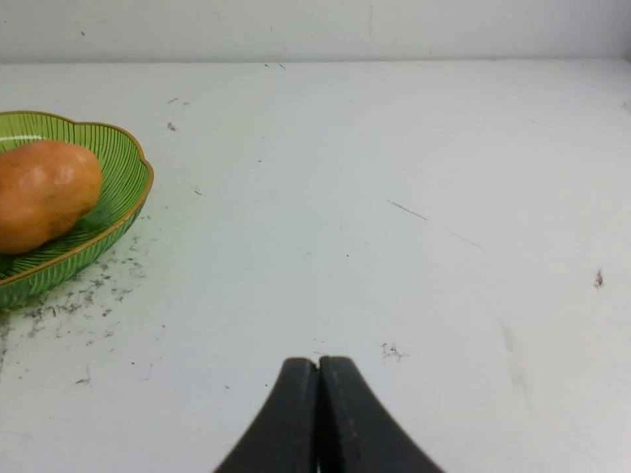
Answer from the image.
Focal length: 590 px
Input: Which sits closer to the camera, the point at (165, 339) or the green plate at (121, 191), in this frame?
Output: point at (165, 339)
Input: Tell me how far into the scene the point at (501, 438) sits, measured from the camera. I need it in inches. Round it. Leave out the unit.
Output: 11
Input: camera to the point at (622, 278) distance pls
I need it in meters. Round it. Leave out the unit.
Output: 0.38
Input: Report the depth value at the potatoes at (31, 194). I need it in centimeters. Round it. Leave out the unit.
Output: 37
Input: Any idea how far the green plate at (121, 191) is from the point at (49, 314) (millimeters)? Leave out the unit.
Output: 114
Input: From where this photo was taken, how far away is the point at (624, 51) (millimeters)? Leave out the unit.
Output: 745
